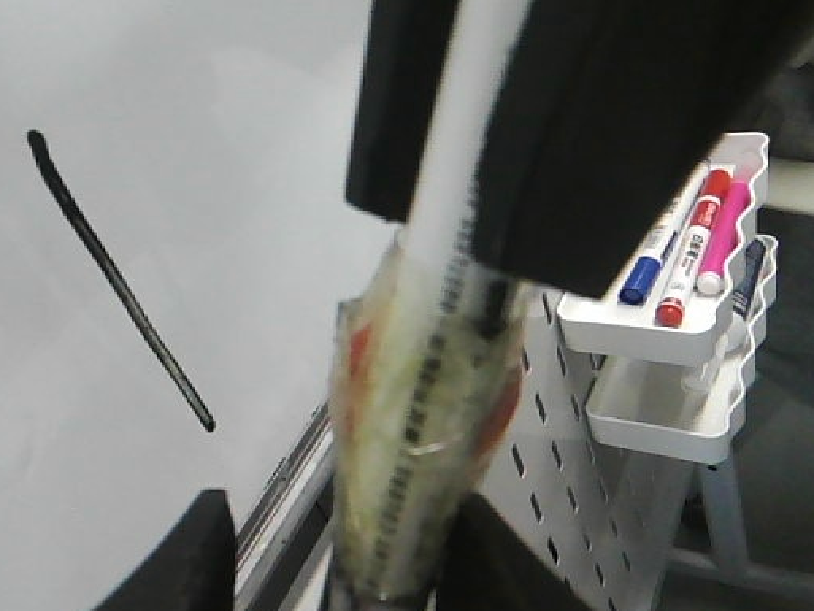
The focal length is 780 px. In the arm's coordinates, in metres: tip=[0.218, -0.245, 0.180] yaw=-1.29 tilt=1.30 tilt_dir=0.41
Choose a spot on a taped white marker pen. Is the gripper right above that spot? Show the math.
Taped white marker pen: at (411, 453)
Where the gripper would land: (336, 546)
Offset right in the image ≈ 0.018 m
Offset up in the image ≈ -0.004 m
Image right, in the arm's axes = (cos(yaw), sin(yaw)) = (cos(-1.29), sin(-1.29)) = (0.277, -0.961)
Image up, in the arm's axes = (-sin(yaw), cos(yaw)) = (0.961, 0.277)
Move = offset right × image right + offset up × image up = 0.018 × (0.277, -0.961) + (-0.004) × (0.961, 0.277) = (0.001, -0.018) m
Goal = tip + move = (0.218, -0.245) + (0.001, -0.018) = (0.219, -0.263) m
Length of the move = √(0.001² + (-0.018)²) = 0.018 m
Lined up (within 0.02 m)? 0.018 < 0.02, so yes
